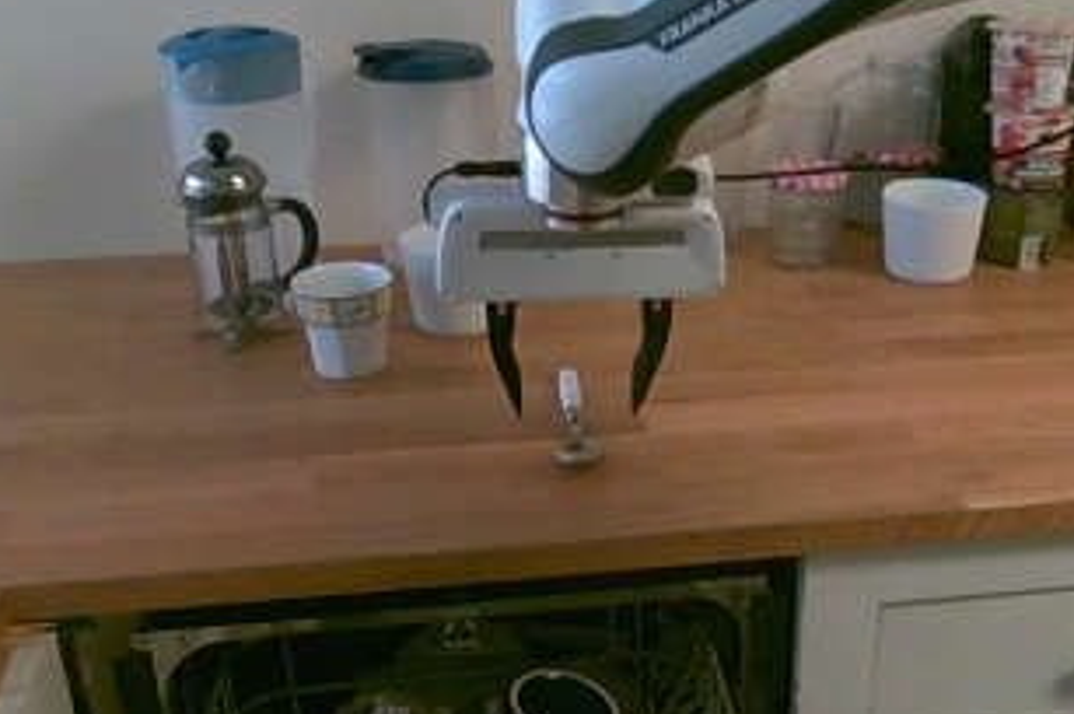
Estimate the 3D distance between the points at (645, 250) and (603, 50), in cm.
22.9
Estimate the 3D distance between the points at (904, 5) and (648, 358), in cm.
38.1
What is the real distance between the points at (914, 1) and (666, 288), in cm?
33.1
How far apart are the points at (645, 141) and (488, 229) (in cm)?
21.5
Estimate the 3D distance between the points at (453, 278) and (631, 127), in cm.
24.4
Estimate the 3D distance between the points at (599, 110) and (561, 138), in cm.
3.0
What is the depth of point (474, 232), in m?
0.941
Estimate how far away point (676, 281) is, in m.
0.973
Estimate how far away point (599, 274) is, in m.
0.965
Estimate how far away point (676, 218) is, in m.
0.944
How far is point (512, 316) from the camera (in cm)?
98.3
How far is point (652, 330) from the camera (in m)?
0.999
